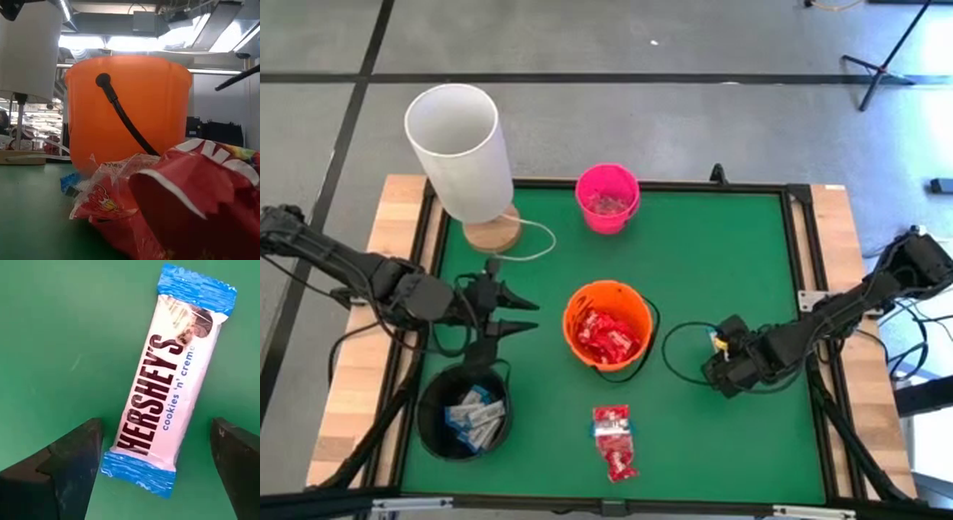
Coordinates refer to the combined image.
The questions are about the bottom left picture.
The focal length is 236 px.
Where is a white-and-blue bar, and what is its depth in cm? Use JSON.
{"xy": [169, 375], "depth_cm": 9.9}
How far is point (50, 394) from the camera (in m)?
0.107
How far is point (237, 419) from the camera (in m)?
0.104
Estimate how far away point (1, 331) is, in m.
0.106
